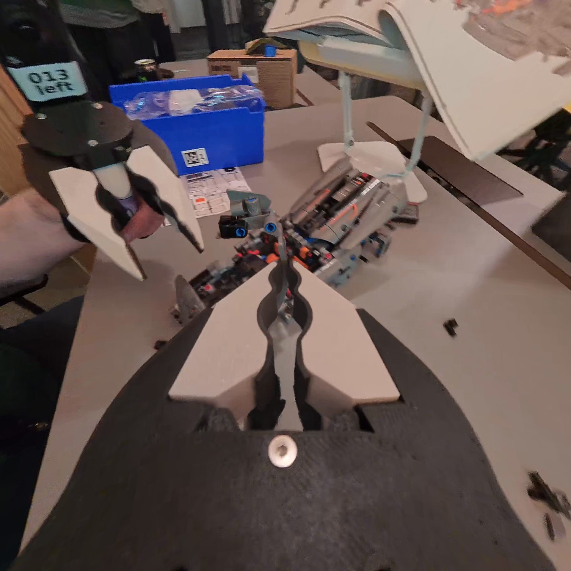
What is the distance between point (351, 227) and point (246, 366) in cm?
23.8

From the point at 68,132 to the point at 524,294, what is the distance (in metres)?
0.486

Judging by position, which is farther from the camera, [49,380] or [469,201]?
[469,201]

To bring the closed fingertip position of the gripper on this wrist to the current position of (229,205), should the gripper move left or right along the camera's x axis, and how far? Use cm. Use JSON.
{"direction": "left", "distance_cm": 9.7}

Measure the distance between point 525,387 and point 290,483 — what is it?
0.978 ft

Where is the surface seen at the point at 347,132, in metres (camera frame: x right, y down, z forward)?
(0.123, -0.302, 0.472)

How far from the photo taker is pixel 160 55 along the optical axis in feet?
7.771

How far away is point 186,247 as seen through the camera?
1.156 ft

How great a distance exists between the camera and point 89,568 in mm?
36

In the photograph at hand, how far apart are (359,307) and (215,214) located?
274 mm

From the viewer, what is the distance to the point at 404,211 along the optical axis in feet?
1.224

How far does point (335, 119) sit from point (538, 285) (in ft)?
1.882

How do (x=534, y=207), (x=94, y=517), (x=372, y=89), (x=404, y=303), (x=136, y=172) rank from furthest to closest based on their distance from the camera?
(x=372, y=89) > (x=534, y=207) > (x=404, y=303) > (x=136, y=172) > (x=94, y=517)

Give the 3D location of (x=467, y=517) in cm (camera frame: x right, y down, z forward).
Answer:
(3.1, 4.0, 4.1)

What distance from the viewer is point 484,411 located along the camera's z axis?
0.713 feet

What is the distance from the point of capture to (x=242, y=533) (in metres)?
0.039

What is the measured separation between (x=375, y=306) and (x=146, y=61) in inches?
38.24

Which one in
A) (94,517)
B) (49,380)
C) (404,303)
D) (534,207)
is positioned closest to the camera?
(94,517)

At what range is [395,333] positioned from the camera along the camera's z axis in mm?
265

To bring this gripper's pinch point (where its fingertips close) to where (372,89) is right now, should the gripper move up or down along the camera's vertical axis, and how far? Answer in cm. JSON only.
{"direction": "up", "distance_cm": 224.1}

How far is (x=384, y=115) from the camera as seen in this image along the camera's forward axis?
0.629 meters

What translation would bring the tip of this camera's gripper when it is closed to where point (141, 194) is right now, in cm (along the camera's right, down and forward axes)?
(-13.1, -6.8, 6.5)

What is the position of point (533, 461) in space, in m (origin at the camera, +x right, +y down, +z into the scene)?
(0.202, 0.143, 0.195)

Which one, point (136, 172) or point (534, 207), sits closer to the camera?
point (136, 172)

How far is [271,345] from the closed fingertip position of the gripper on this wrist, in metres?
0.081

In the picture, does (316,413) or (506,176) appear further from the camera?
(506,176)

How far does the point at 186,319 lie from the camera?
0.247 metres
